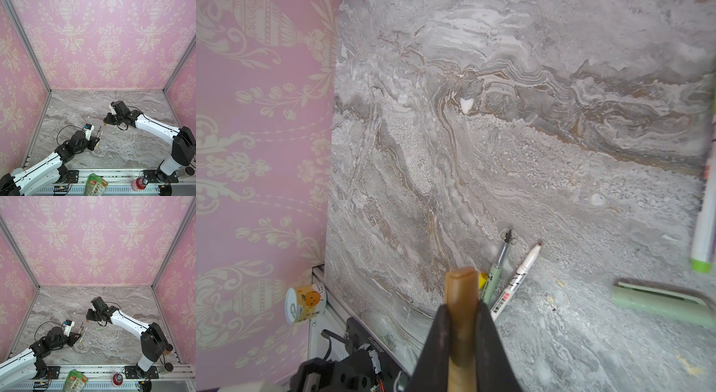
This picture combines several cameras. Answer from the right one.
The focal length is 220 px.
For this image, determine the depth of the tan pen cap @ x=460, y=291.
Roughly 9.0 centimeters from the viewpoint.
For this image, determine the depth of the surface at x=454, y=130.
Roughly 28.6 centimeters from the viewpoint.
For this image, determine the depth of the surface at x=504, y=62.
Roughly 23.9 centimeters from the viewpoint.
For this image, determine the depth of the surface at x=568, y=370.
Roughly 21.1 centimeters from the viewpoint.
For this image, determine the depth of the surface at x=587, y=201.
Roughly 19.5 centimeters from the viewpoint.
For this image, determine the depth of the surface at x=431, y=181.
Roughly 31.6 centimeters from the viewpoint.
